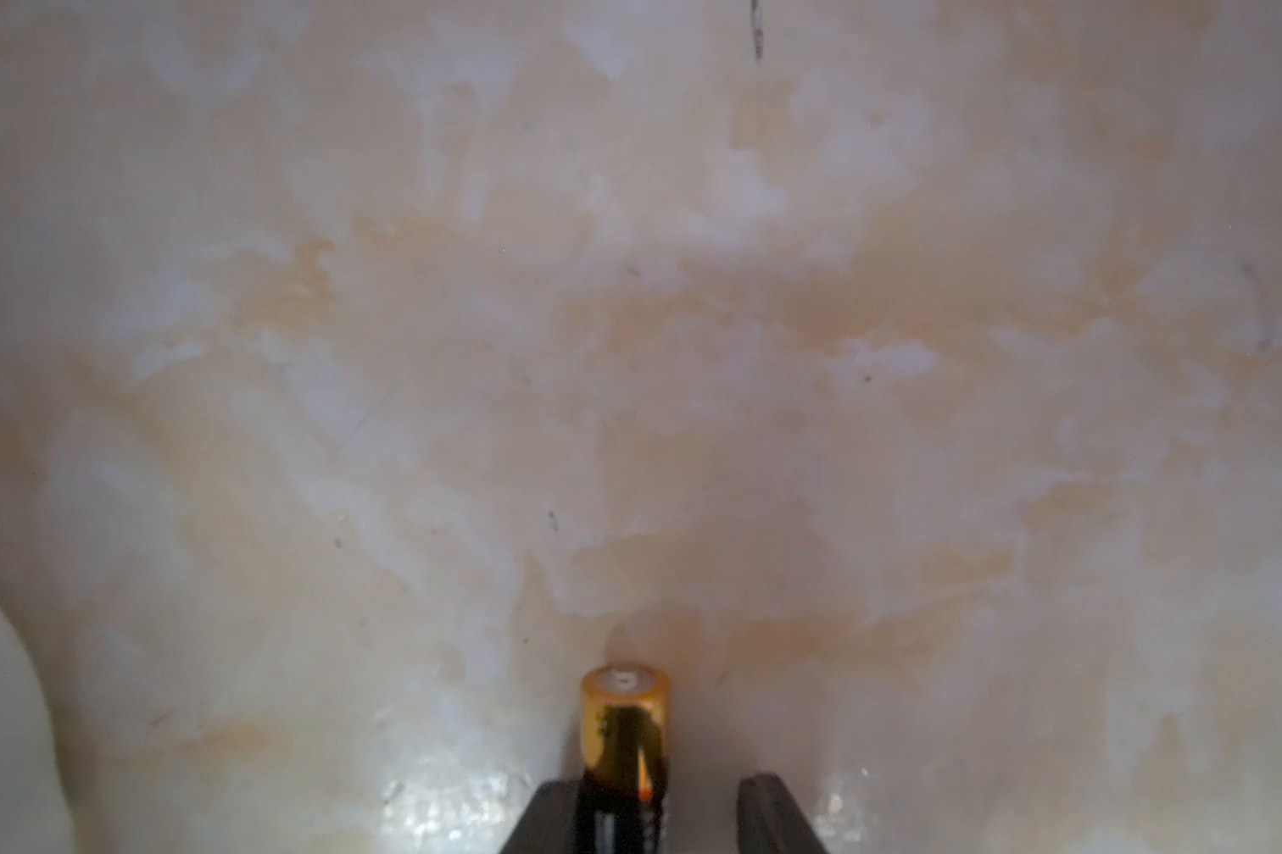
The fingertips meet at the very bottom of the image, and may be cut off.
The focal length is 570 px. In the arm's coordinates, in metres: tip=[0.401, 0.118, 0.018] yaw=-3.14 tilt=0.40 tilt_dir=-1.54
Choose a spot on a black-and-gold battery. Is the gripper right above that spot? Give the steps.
Black-and-gold battery: pixel (622, 690)
Going straight down, the gripper lands at: (656, 826)
Gap right in the picture ≈ -0.006 m
Gap up in the picture ≈ 0.024 m
Picture right, in the arm's axes = (cos(yaw), sin(yaw)) = (cos(-3.14), sin(-3.14)) = (-1.000, -0.002)
Picture up, in the arm's axes = (-sin(yaw), cos(yaw)) = (0.002, -1.000)
Move = gap right × picture right + gap up × picture up = -0.006 × (-1.000, -0.002) + 0.024 × (0.002, -1.000) = (0.006, -0.024) m
Target = tip + move = (0.401, 0.118) + (0.006, -0.024) = (0.407, 0.094) m
Length of the move = √(0.006² + (-0.024)²) = 0.025 m
Lined up (within 0.02 m)? 0.025 ≥ 0.02, so no
